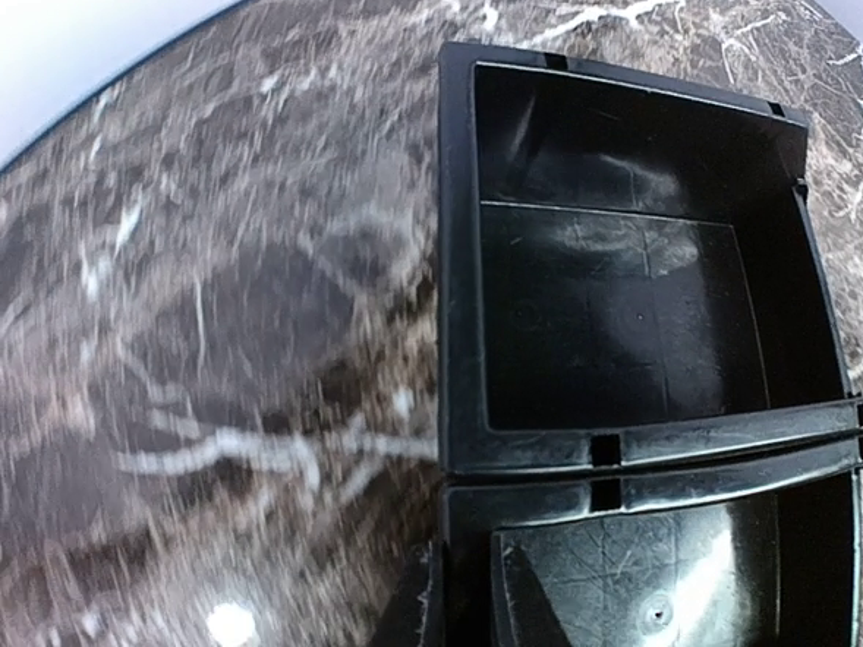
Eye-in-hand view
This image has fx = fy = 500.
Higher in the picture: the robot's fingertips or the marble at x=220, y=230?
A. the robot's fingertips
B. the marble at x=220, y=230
B.

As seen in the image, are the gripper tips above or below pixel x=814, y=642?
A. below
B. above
B.

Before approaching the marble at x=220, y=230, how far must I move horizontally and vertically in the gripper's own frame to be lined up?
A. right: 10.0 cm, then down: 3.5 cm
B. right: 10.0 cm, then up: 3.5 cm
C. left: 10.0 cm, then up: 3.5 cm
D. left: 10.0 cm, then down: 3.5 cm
C.

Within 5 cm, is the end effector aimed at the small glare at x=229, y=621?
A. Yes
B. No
B.

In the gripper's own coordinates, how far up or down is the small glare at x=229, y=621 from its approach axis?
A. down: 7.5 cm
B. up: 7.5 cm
A.

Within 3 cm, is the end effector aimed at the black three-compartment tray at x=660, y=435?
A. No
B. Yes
A.

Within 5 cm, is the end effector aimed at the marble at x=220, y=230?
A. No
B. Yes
A.

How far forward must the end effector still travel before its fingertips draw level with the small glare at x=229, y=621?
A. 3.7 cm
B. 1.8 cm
B.

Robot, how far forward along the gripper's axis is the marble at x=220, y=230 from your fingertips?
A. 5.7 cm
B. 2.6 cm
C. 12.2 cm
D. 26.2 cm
C.

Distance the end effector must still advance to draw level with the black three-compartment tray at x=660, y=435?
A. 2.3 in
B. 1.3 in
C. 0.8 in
C.

